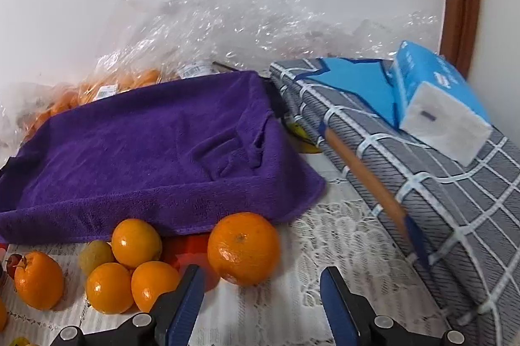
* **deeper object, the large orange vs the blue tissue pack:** blue tissue pack
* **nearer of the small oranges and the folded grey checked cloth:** small oranges
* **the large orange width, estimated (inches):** 1.6
